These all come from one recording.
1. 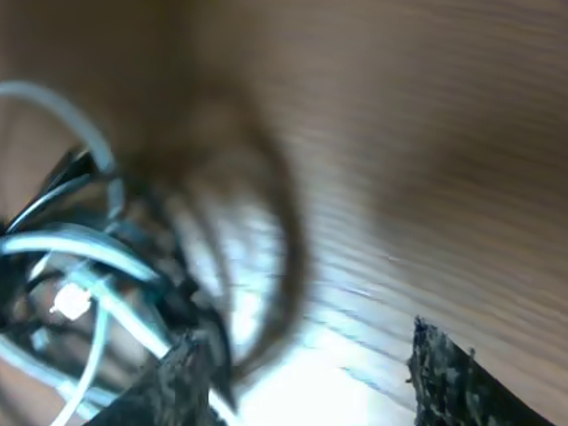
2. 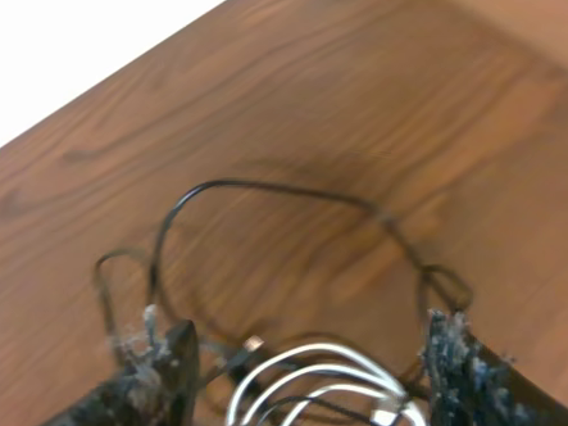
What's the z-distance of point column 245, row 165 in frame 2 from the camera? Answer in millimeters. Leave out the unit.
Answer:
372
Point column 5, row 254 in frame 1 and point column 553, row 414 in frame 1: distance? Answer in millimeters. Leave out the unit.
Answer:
180
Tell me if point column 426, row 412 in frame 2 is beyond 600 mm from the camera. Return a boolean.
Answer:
false
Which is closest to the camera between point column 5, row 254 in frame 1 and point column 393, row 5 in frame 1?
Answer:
point column 5, row 254 in frame 1
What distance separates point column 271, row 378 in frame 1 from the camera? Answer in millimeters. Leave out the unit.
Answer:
173
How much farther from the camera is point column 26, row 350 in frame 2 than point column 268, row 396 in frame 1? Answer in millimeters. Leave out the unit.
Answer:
166
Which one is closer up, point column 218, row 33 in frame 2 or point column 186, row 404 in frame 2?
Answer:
point column 186, row 404 in frame 2
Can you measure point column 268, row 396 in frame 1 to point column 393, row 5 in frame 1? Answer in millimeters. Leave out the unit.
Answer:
154
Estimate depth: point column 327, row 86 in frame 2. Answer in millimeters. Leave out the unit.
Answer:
392
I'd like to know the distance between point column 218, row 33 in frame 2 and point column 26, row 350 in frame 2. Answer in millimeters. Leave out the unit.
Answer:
359
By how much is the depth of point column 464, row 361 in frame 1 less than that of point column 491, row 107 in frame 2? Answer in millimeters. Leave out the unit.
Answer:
261
